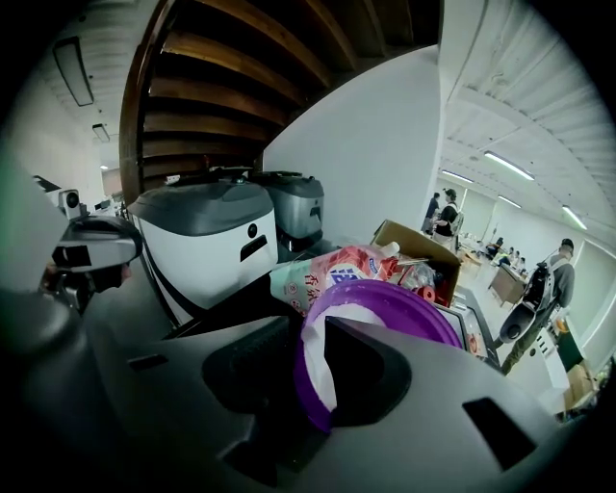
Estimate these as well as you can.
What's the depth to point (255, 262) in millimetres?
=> about 565 mm
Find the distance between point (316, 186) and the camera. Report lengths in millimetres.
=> about 1037 mm
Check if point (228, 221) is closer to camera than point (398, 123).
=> yes
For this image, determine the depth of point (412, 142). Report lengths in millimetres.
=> about 832 mm
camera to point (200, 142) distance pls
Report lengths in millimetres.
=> about 986 mm
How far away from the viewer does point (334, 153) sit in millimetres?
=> about 1145 mm
